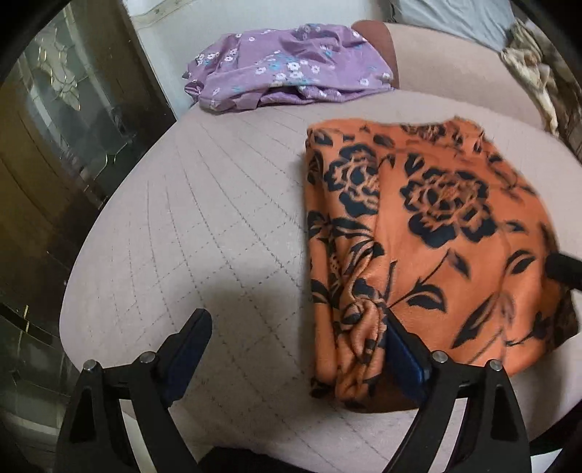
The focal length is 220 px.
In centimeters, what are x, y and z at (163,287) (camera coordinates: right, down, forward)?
(-11.9, 3.6, 18.5)

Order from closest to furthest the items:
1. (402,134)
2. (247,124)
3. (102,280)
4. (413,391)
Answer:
(413,391)
(402,134)
(102,280)
(247,124)

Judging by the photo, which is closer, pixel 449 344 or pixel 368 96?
pixel 449 344

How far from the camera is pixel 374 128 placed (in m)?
0.184

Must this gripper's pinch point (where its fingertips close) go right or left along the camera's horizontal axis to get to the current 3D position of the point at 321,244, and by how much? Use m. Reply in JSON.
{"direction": "right", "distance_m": 0.022}

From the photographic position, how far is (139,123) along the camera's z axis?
688 mm

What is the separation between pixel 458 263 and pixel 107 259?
37.5 centimetres

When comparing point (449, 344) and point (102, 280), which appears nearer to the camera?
point (449, 344)

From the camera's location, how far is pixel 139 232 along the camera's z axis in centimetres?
24.5

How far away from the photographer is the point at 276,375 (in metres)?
0.132

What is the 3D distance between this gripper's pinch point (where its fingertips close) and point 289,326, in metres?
0.025

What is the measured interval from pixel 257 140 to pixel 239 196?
13.5cm

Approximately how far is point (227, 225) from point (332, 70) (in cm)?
43.1

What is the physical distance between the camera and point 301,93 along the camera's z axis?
1.217ft

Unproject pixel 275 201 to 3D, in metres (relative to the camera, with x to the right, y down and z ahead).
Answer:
(-0.014, -0.049, 0.223)

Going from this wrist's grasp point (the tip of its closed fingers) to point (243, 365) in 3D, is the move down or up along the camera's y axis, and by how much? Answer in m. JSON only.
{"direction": "down", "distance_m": 0.046}

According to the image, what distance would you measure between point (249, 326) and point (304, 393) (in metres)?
0.061

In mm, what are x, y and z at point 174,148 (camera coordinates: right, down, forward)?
(-241, -211, 387)

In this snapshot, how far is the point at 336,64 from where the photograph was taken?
1.233 ft

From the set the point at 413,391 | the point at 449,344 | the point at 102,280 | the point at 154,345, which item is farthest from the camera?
the point at 102,280

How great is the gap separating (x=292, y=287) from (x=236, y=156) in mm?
225

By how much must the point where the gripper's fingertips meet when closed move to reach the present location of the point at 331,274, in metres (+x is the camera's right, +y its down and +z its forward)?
(0.025, -0.020, -0.001)

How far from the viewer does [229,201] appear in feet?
0.778

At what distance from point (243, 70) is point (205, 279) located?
0.456m

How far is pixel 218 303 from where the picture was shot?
0.166 metres

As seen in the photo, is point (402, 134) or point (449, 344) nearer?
point (449, 344)

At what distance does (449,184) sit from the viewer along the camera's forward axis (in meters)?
0.126
